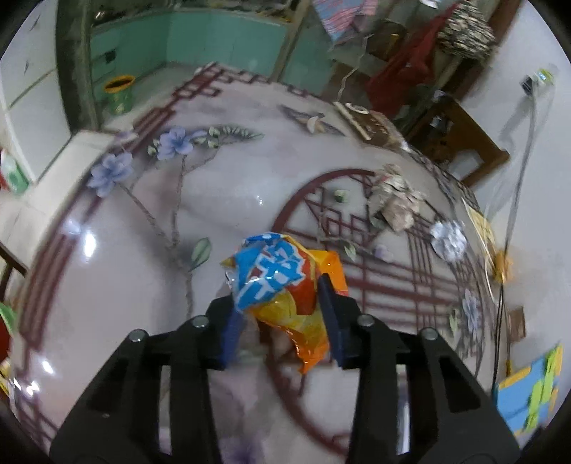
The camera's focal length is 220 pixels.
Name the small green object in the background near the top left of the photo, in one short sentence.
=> It is a green, cup-shaped container with a yellow top.
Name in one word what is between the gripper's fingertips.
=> Paper
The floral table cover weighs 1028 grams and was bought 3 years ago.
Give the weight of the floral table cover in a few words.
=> 1028 grams
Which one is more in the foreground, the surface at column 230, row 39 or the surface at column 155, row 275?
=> surface at column 155, row 275
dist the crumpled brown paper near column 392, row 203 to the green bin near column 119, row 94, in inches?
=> 71.5
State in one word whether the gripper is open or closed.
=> Open
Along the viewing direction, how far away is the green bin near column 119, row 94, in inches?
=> 41.6
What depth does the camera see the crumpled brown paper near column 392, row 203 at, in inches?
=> 9.8
